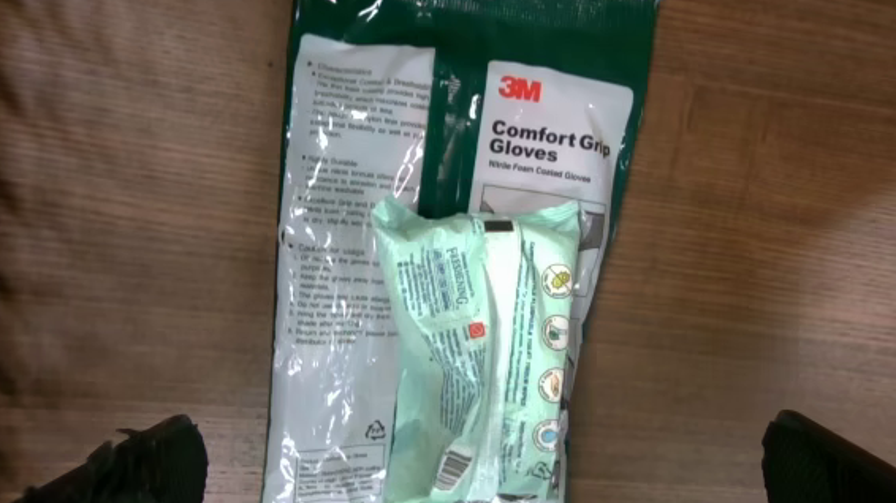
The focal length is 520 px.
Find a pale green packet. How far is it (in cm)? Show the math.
Location: (480, 266)
Edges: (475, 214), (475, 499)
Apparent span = 499 - 214 = 285 px
Actual span ≈ 10.8 cm
Distance = focal length * actual span / apparent span = 520 * 10.8 / 285 = 19.7 cm
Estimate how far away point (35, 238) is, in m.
0.198
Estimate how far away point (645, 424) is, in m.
0.239
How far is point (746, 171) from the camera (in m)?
0.230
